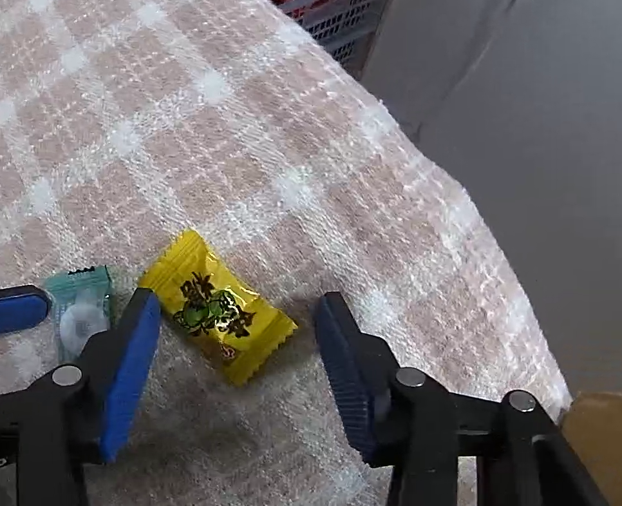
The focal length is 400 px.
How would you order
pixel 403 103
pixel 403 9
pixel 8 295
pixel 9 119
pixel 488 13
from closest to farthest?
pixel 8 295 < pixel 9 119 < pixel 488 13 < pixel 403 9 < pixel 403 103

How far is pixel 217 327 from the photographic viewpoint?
0.12 metres

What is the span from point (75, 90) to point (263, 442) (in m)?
0.15

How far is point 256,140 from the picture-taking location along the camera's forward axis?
131 mm

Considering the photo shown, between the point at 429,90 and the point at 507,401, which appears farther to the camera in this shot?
the point at 429,90

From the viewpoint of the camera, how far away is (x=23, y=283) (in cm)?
11.7

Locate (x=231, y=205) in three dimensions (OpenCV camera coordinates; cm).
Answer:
(-2.6, -1.5, 12.8)

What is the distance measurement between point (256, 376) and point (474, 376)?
0.08 m

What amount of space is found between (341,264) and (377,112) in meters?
0.06

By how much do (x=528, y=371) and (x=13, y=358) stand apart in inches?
7.54

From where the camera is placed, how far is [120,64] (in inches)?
5.16

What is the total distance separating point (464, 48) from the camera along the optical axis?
52.2 cm

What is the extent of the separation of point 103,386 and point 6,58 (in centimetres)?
16.0

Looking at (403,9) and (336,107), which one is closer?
(336,107)

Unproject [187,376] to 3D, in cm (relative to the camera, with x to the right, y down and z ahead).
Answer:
(-3.8, 4.1, 11.9)

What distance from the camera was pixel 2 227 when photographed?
0.386ft

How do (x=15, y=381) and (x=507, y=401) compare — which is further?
(x=15, y=381)

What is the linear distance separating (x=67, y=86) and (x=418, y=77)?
2.178 ft

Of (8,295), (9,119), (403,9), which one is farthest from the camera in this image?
(403,9)

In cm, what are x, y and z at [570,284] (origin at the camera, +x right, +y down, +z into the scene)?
(48.4, 7.4, 62.0)

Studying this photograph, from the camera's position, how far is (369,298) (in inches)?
5.04

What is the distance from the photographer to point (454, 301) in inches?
5.15

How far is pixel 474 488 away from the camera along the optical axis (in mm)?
123
